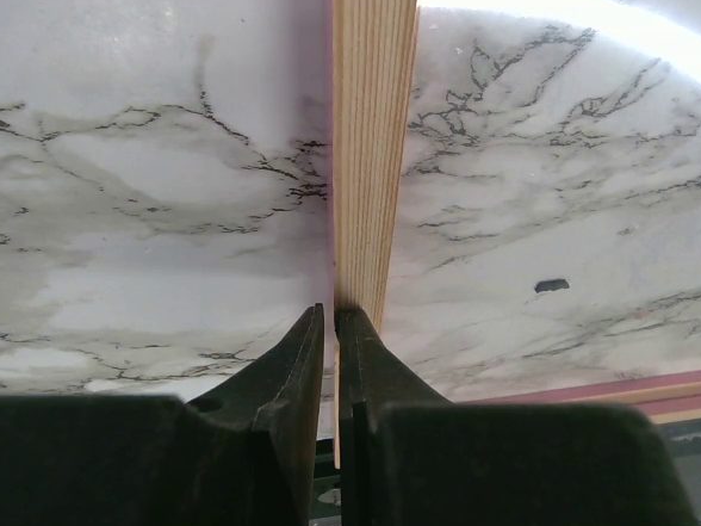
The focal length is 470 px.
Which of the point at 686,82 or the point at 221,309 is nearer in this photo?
the point at 686,82

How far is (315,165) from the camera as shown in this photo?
129mm

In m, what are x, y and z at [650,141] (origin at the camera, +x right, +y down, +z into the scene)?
(0.091, -0.037, 0.138)

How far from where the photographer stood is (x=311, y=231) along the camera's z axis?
148 mm

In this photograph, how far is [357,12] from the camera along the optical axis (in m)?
0.10

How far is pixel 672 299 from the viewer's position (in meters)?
0.21

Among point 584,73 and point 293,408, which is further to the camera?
point 584,73

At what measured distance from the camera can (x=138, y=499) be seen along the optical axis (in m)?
0.03

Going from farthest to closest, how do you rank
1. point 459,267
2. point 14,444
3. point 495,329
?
point 495,329, point 459,267, point 14,444

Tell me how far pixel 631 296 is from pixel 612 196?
0.228 ft

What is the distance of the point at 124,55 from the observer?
0.332 ft

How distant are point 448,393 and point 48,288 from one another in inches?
7.40

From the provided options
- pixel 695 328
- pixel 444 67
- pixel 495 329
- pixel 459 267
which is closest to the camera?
pixel 444 67

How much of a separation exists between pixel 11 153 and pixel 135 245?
0.04 meters

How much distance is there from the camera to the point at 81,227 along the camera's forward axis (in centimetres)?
13.4

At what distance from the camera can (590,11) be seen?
10.7cm

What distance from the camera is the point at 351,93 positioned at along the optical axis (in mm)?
107

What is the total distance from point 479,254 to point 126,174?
0.380 feet

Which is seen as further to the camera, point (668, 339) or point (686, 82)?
point (668, 339)

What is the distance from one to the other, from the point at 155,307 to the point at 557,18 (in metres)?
0.15

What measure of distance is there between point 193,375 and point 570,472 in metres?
0.19

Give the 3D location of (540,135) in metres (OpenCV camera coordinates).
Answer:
(0.054, -0.036, 0.132)

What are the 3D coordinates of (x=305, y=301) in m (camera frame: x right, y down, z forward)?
(-0.016, 0.014, 0.172)
